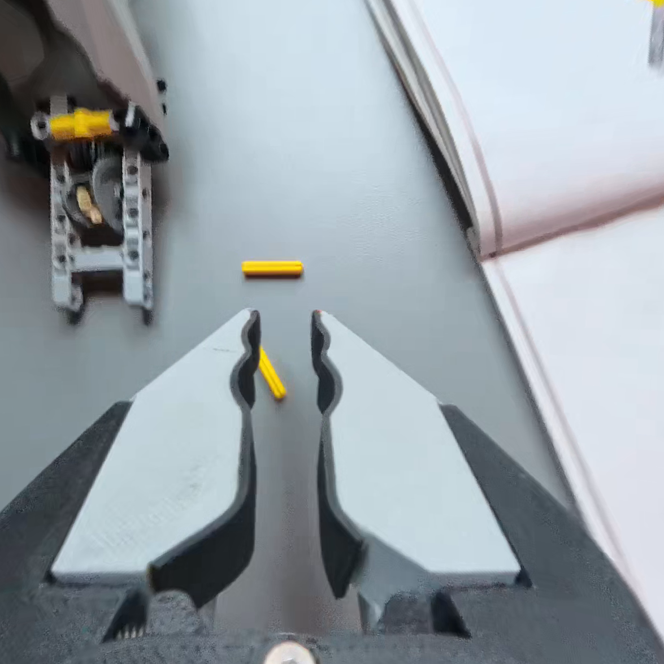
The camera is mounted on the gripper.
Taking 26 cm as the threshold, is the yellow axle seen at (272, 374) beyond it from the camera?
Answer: no
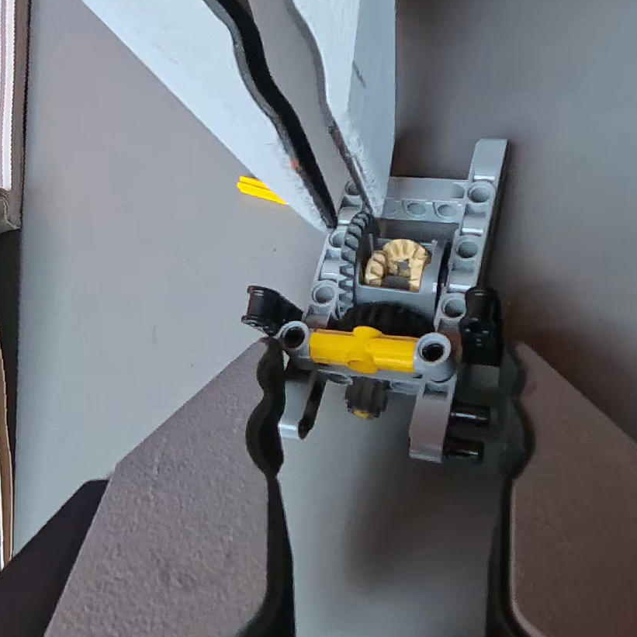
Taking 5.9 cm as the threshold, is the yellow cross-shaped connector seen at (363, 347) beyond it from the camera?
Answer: yes
